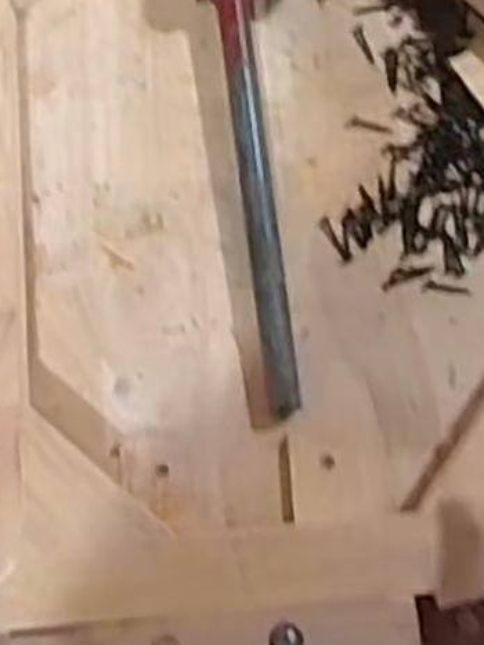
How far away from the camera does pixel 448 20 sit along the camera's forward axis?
70.6 cm

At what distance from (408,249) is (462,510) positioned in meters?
0.171

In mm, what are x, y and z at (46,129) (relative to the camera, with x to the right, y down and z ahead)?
(-131, -130, 686)

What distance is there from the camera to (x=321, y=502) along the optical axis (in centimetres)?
63.7

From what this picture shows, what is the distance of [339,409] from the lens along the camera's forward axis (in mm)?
651

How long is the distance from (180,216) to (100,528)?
0.671ft

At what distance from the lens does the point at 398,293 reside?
0.670 meters

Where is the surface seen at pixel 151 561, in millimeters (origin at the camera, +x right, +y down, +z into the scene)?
(-52, 135, 602)

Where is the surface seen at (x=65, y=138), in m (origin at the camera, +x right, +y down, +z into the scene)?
(-0.118, -0.123, 0.685)

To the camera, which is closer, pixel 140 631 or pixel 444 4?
pixel 140 631

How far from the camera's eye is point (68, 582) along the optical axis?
23.63 inches

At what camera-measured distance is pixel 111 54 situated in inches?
27.42

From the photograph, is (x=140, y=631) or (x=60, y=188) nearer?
(x=140, y=631)

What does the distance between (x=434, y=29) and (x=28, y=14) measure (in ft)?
0.924

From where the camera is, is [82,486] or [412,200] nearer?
[82,486]

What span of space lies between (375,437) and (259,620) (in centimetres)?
13.3

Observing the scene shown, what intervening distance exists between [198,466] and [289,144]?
21.9 cm

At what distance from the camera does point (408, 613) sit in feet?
1.961

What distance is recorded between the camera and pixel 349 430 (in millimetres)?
649

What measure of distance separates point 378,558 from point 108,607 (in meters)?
0.158

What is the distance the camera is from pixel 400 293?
2.197 ft
